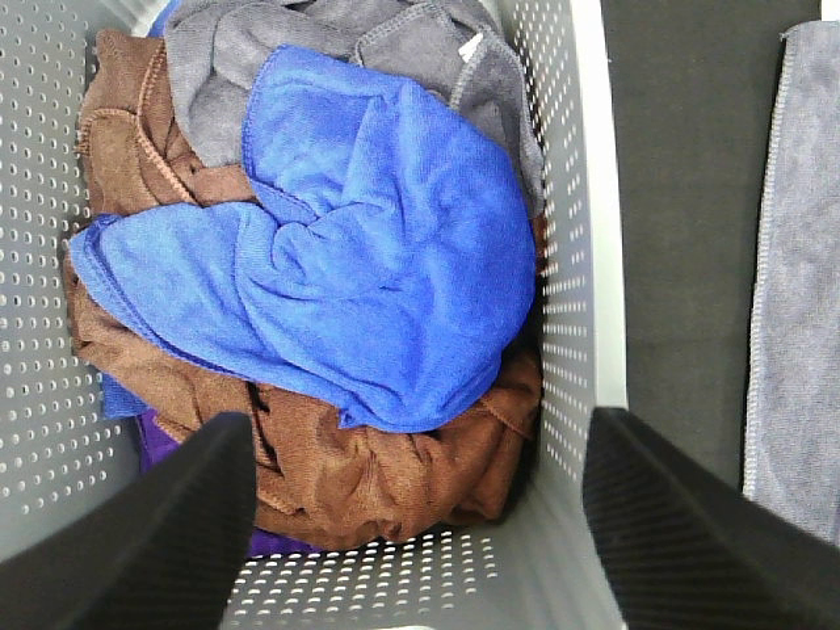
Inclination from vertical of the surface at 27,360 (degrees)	2
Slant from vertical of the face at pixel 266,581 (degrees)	4
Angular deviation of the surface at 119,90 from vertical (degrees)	72
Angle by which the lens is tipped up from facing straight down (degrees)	2
